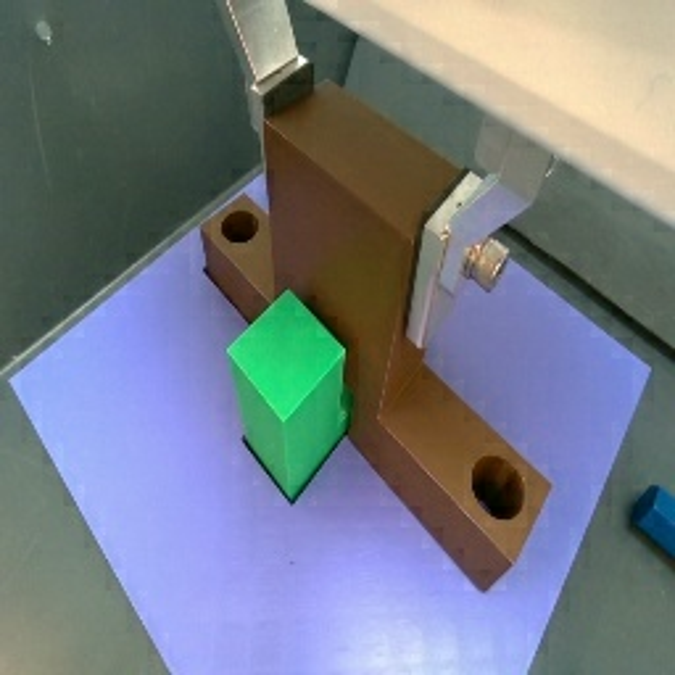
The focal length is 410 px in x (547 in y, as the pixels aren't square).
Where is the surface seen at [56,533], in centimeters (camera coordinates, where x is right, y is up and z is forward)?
(-14.4, -7.8, 21.4)

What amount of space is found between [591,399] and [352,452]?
0.122m

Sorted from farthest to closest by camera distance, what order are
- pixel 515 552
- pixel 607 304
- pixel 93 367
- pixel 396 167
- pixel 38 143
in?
pixel 607 304 → pixel 38 143 → pixel 93 367 → pixel 515 552 → pixel 396 167

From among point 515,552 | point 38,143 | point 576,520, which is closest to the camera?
point 515,552

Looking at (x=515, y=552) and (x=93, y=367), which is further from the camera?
(x=93, y=367)

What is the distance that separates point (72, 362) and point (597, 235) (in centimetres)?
33.9

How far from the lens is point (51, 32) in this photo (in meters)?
0.225

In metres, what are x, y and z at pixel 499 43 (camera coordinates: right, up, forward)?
(0.029, 0.037, 0.069)

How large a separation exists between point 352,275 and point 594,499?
13.9 cm

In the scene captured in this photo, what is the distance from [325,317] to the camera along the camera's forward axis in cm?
15.5

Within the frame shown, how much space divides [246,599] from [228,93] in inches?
10.60

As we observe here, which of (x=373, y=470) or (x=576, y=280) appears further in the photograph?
(x=576, y=280)

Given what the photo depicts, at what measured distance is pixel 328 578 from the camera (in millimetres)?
163

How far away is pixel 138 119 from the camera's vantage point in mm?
272

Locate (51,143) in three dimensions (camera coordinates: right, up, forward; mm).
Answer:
(-164, 86, 240)

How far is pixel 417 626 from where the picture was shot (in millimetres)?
157

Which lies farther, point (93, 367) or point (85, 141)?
point (85, 141)

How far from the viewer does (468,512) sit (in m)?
0.145

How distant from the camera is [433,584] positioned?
0.163 meters

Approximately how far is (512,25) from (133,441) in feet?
0.597

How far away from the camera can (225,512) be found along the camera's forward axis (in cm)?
17.2

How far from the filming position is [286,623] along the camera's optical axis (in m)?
0.155

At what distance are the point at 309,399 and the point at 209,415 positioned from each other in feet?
0.232
